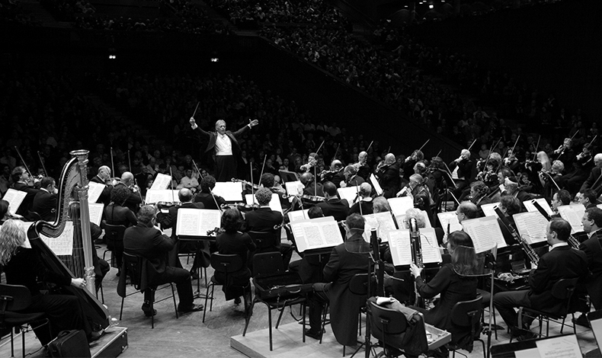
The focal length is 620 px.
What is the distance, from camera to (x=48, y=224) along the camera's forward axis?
5.00 meters

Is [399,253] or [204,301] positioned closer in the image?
[399,253]

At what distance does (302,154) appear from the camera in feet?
57.4

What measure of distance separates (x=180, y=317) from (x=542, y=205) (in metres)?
4.76

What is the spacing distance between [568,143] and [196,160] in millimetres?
8993

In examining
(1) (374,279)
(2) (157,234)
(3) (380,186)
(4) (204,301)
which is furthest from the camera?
(3) (380,186)

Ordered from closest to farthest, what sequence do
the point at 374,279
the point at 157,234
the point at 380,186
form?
the point at 374,279 → the point at 157,234 → the point at 380,186

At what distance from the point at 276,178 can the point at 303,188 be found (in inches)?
43.5

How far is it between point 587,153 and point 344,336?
28.4 ft

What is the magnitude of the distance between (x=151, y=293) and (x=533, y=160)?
1017 centimetres

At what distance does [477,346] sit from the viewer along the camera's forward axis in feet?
20.9

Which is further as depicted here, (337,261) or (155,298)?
(155,298)

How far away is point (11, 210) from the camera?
7.95m

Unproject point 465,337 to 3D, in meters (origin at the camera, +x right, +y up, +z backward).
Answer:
(1.42, -1.36, -5.35)

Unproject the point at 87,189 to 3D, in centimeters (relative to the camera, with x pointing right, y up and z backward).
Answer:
(-192, -9, -557)

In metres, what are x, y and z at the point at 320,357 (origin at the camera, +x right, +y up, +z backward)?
(0.19, -1.73, -6.00)

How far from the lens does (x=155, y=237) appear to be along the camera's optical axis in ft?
21.7

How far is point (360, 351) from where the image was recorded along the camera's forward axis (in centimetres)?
620

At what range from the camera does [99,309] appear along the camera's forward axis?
19.0ft

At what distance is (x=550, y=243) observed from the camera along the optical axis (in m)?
6.04

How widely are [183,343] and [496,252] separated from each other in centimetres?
348

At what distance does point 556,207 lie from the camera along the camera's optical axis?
8.16 m

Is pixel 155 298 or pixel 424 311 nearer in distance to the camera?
pixel 424 311
